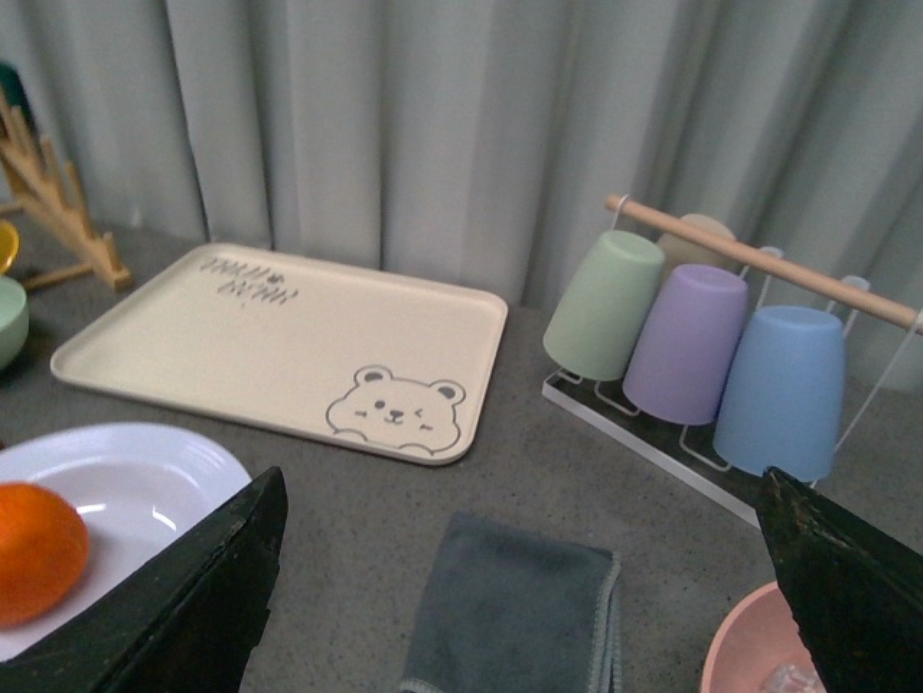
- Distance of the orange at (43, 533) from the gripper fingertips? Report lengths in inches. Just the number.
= 13.2
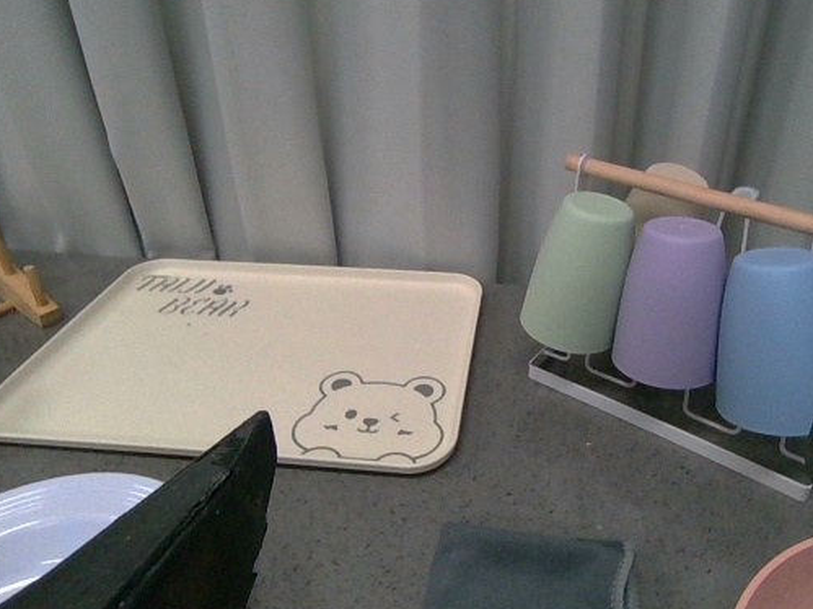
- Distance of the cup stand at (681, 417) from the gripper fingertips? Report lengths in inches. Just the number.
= 16.9
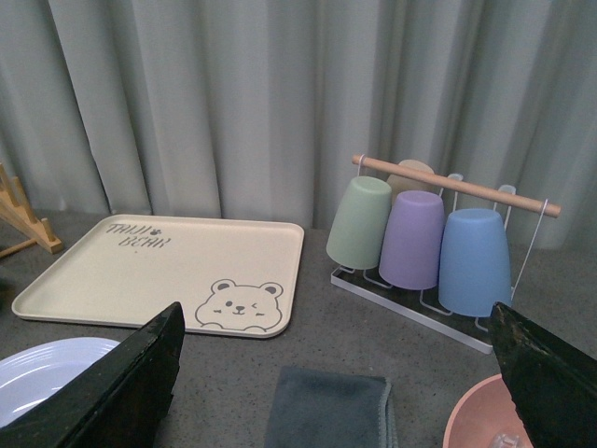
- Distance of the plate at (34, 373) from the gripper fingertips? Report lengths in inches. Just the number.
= 17.0
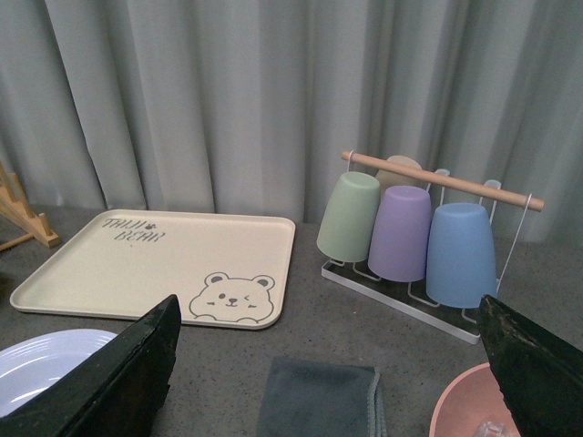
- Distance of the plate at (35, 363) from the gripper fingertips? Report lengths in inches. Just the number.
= 17.1
